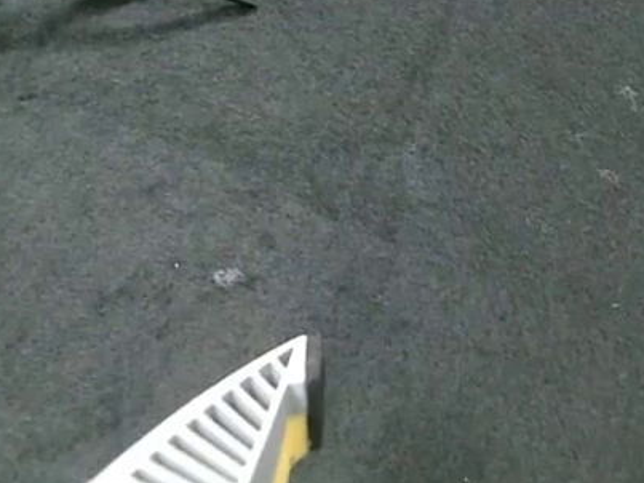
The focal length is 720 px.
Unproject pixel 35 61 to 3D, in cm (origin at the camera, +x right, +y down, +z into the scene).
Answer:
(-9.1, -5.7, 23.5)

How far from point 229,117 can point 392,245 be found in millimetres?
67

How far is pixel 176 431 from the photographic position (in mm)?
102

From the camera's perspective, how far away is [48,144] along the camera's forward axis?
219 mm

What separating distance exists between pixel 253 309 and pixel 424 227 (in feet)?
0.186

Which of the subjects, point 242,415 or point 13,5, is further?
point 13,5

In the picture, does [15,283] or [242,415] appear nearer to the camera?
[242,415]

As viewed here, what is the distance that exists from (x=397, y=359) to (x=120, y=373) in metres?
0.071

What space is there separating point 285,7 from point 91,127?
0.081m

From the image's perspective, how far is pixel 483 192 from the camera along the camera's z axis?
0.728 ft

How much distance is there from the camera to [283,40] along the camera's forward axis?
9.76 inches

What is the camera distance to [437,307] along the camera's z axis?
201mm

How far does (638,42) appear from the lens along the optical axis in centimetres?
26.0

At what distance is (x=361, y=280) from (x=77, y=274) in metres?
0.077

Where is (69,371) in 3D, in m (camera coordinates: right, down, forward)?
(-0.063, 0.033, 0.186)

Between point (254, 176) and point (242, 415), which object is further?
point (254, 176)

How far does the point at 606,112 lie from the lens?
0.242 meters

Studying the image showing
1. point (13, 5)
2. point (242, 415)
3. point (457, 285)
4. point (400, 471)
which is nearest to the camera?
point (242, 415)

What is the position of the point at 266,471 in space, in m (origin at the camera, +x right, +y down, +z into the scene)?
(-0.008, 0.031, 0.099)

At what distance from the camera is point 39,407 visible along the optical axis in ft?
0.593

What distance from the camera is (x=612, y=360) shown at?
0.197 metres

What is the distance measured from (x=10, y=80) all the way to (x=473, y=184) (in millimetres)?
148

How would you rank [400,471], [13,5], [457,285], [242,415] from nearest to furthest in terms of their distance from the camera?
[242,415] → [400,471] → [457,285] → [13,5]
